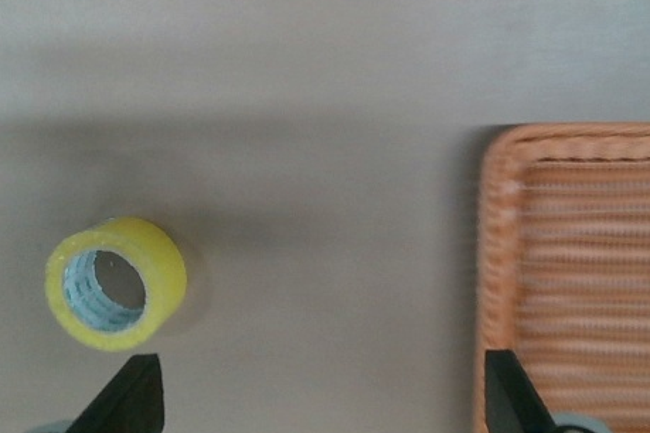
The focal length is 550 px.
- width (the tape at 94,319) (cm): 11.4
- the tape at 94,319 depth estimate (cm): 47.3
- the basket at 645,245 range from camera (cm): 45.8
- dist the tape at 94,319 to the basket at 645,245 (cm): 47.6
